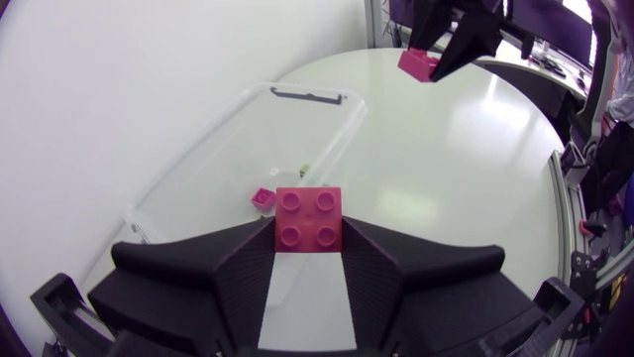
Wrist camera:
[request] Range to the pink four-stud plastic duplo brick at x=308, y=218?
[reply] 0.100 m
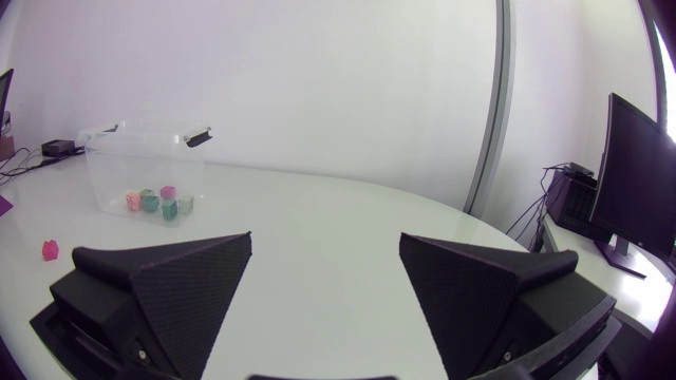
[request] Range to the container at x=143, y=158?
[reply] 0.321 m
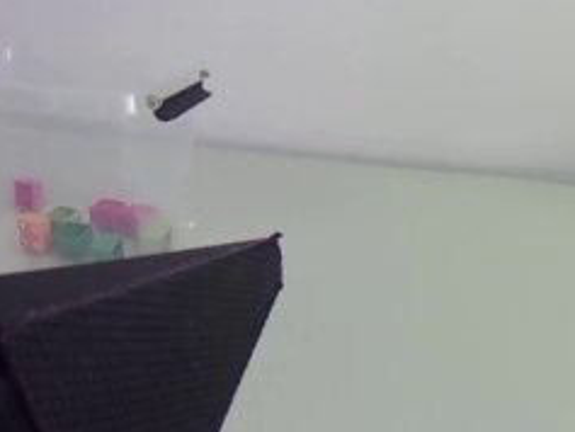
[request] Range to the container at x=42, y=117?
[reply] 0.398 m
